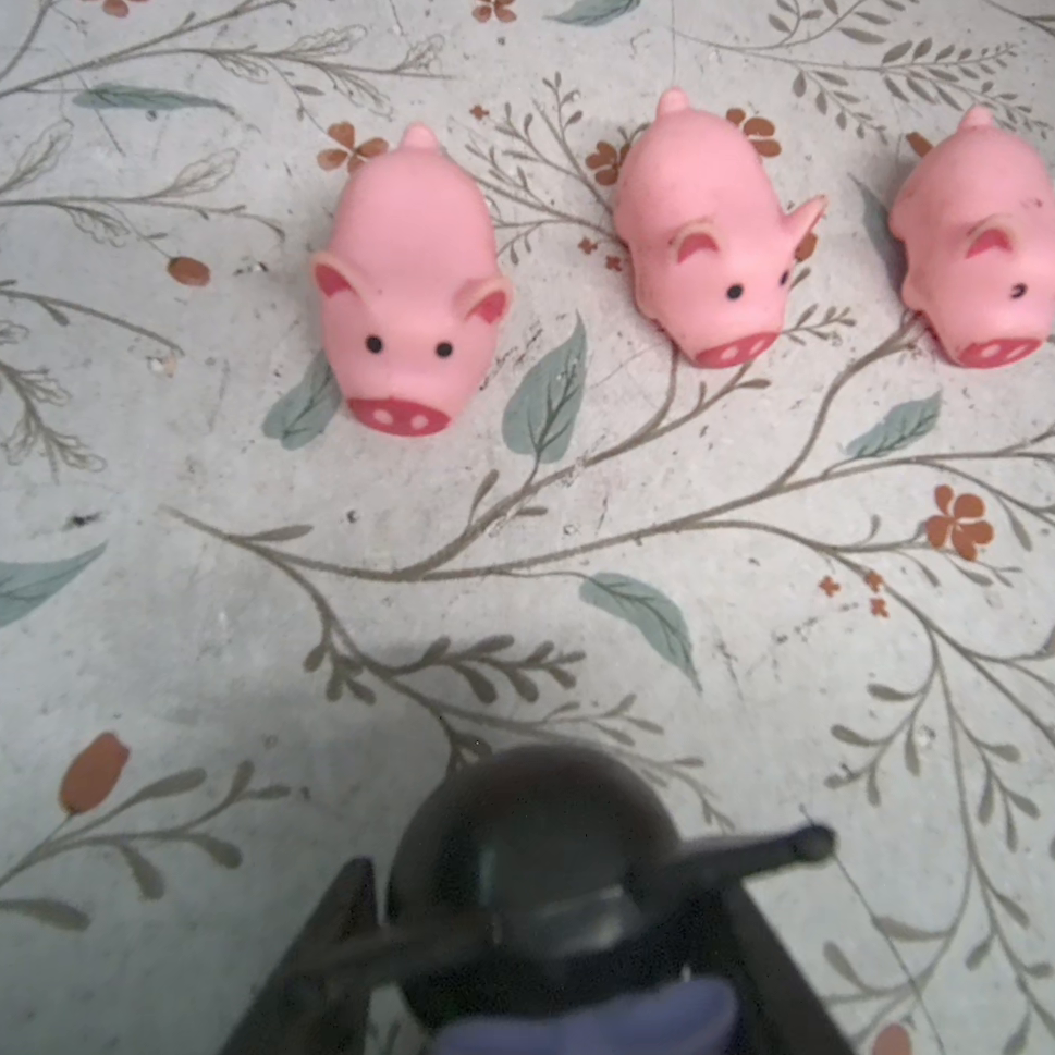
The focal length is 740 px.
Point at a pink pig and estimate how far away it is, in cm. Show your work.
Pixel: (416, 291)
Endpoints: (323, 309), (495, 257)
Span in pixels = sqrt((495 - 323)**2 + (309 - 257)**2) = 180 px
Physical span ~ 3.0 cm
Depth = focal length * physical span / span in pixels = 740 * 3.0 / 180 = 12.3 cm
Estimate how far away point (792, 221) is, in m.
0.137
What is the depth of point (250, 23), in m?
0.163
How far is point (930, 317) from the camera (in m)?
0.161
